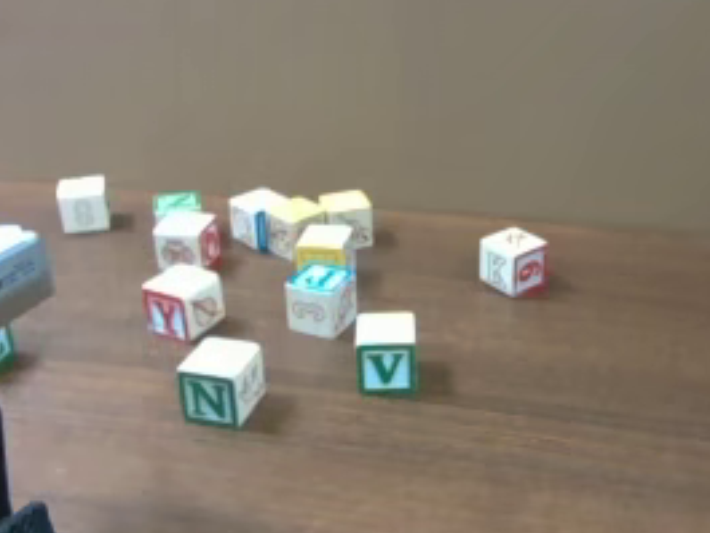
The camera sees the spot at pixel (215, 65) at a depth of sixty-five centimetres.
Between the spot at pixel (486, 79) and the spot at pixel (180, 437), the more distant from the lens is the spot at pixel (486, 79).
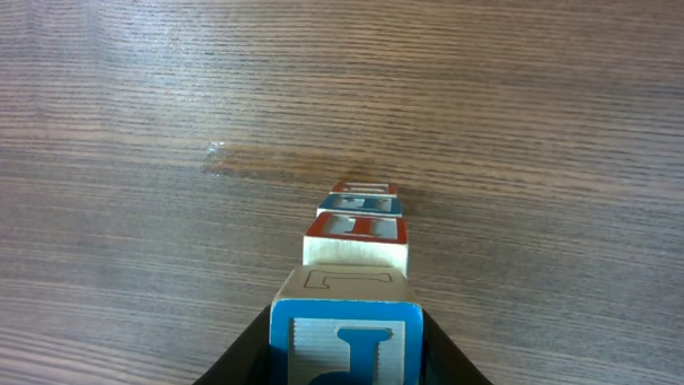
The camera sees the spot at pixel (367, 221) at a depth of twelve centimetres.
